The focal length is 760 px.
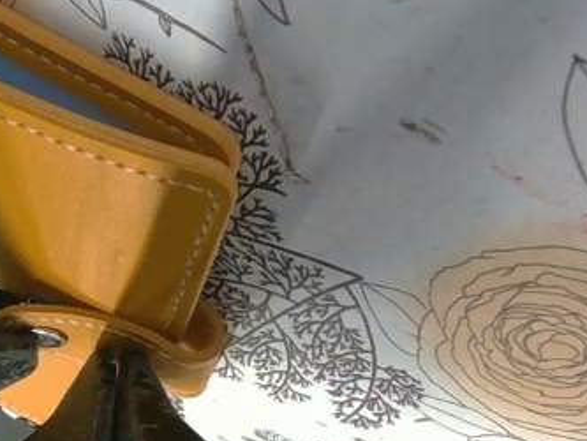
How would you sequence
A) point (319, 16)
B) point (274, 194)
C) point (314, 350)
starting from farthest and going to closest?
1. point (314, 350)
2. point (274, 194)
3. point (319, 16)

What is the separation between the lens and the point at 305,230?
119mm

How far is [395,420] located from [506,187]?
5.7cm

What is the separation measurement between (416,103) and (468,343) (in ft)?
0.13

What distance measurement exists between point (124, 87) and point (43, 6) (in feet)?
0.06

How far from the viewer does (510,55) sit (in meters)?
0.09

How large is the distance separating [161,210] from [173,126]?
1.2cm

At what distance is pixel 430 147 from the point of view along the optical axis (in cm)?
10.1

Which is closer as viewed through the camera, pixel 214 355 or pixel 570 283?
pixel 570 283

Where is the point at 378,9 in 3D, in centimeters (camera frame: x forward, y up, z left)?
(9.1, 2.3, -0.9)

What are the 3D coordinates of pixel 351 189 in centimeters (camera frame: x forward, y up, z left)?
(11.0, 0.4, -0.7)

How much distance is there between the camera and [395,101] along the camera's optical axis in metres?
0.10

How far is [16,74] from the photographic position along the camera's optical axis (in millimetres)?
110

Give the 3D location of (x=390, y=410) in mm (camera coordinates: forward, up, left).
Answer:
(139, -33, -16)

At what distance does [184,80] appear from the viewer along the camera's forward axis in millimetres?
109

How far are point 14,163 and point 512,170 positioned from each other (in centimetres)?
6.7

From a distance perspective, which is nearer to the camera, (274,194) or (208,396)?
(274,194)

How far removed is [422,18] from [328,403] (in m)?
0.08

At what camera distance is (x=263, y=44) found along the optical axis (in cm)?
10.0

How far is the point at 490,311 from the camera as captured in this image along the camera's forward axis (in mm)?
114

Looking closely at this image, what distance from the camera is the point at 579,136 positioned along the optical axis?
93mm

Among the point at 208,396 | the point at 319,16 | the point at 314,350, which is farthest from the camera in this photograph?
the point at 208,396

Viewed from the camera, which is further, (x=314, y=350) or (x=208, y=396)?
(x=208, y=396)
